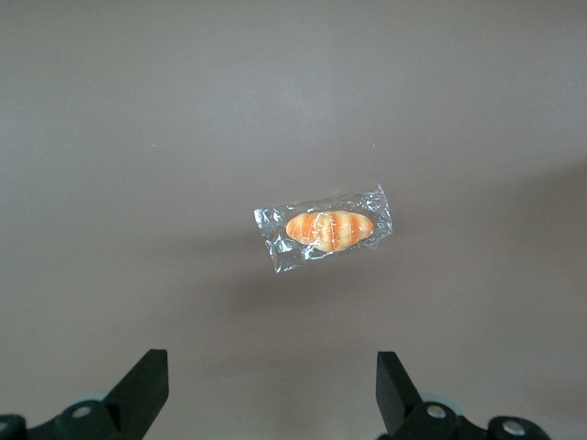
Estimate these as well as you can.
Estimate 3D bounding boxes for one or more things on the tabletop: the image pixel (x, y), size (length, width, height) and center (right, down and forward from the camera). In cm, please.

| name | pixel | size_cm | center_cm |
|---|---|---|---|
| plastic wrapped bread roll | [295, 235] | [20.6, 10.4, 3.0] | [5.2, 1.3, 55.6] |

